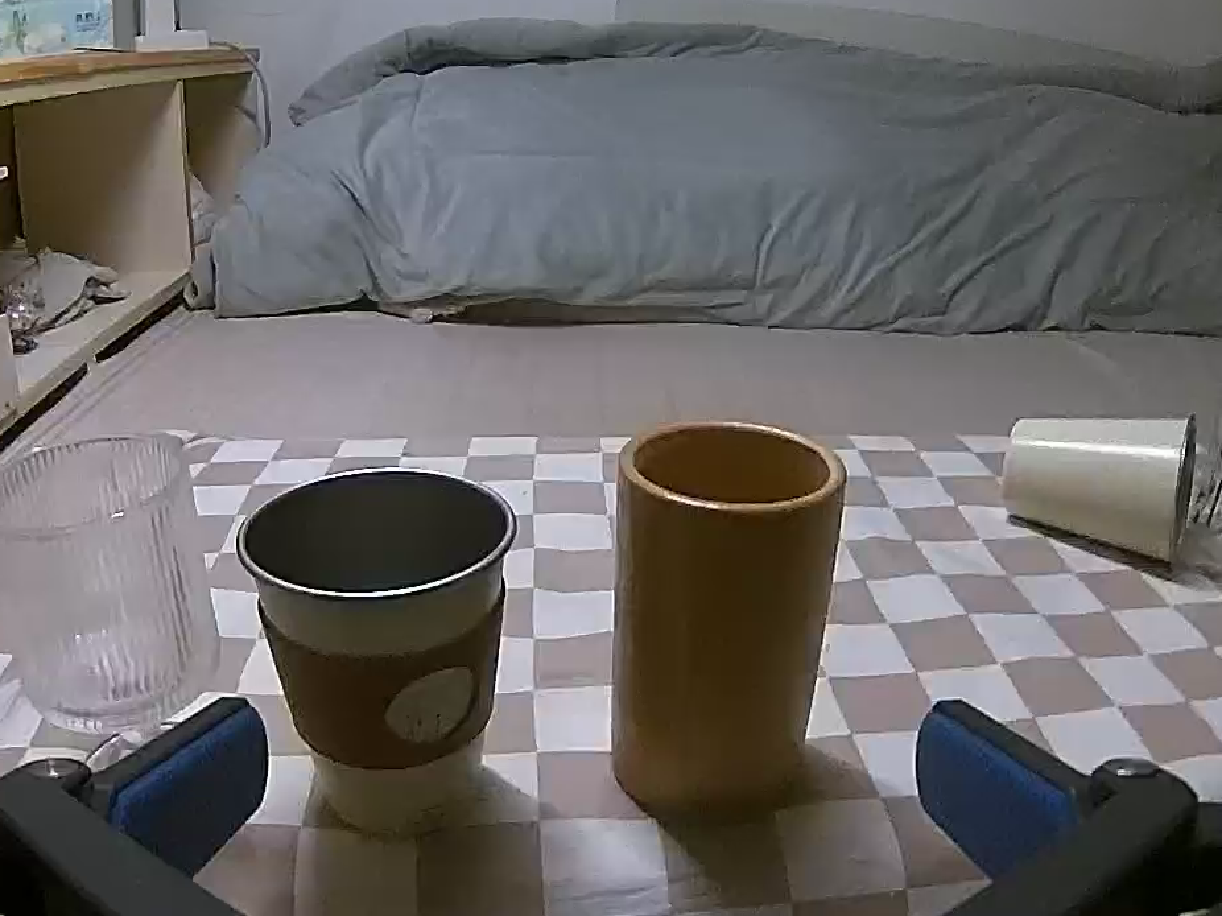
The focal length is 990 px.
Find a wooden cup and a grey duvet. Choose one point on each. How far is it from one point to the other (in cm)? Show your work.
Wooden cup: pixel (729, 518), depth ≈ 27.7 cm
Grey duvet: pixel (663, 172), depth ≈ 116.4 cm
Gap in the image plane ≈ 38.8 cm
Depth gap = 116.4 - 27.7 = 88.7 cm
Total distance = √(gap in the image plane² + depth gap²) = √(38.8² + 88.7²) = 96.8 cm
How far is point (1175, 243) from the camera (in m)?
1.199
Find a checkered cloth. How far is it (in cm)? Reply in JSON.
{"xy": [1095, 655], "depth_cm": 40.9}
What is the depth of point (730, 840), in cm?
31.6
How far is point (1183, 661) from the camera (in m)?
0.400
